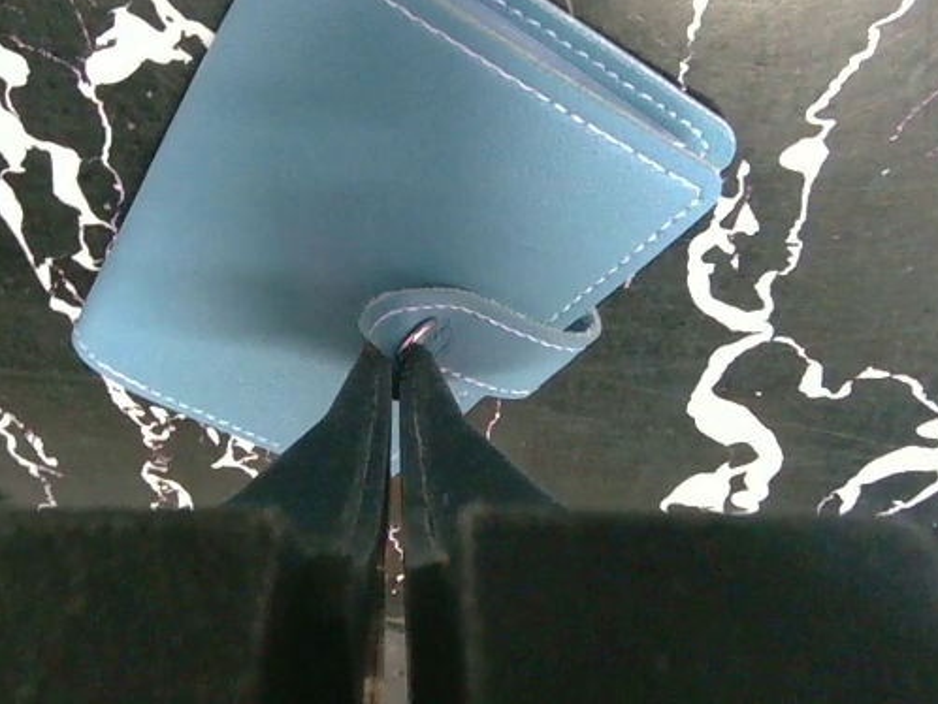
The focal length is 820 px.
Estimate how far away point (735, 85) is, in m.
0.13
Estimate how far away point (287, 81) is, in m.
0.12
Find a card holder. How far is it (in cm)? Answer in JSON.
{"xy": [436, 162], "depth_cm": 12.1}
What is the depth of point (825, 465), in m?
0.19
